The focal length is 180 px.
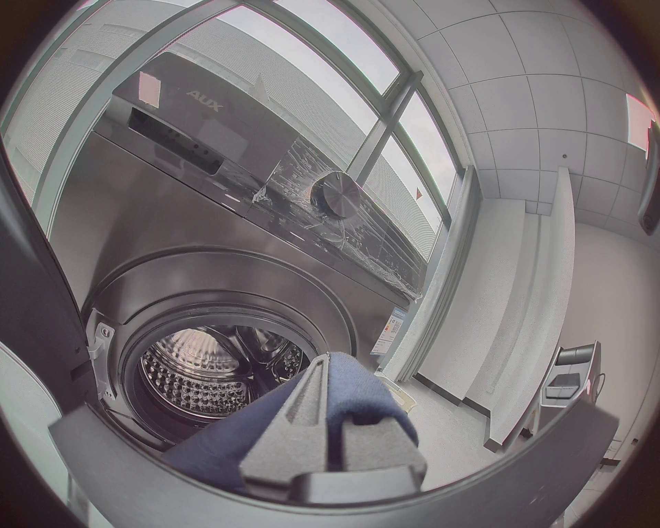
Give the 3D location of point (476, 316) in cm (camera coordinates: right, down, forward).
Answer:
(177.8, 64.8, 175.1)

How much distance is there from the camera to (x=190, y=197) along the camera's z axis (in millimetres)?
136

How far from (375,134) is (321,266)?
4.227ft

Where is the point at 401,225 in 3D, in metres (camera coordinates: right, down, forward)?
(0.630, -0.337, 1.504)

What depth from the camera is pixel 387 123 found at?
1.035m

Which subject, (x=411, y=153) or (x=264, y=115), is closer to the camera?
(x=264, y=115)

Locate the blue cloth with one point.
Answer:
(361, 392)

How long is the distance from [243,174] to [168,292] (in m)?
0.143

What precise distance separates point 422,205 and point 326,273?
5.902 ft

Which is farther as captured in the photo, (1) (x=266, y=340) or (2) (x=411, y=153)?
(2) (x=411, y=153)

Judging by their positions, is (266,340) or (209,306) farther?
(266,340)

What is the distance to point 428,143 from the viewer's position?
1.447 meters

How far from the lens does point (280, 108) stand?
780 mm

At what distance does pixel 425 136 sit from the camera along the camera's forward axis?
54.71 inches

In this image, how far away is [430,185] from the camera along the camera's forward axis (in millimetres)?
1588

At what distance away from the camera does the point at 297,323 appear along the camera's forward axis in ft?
0.779

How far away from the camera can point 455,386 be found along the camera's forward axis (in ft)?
5.220

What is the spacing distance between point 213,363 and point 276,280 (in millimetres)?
464
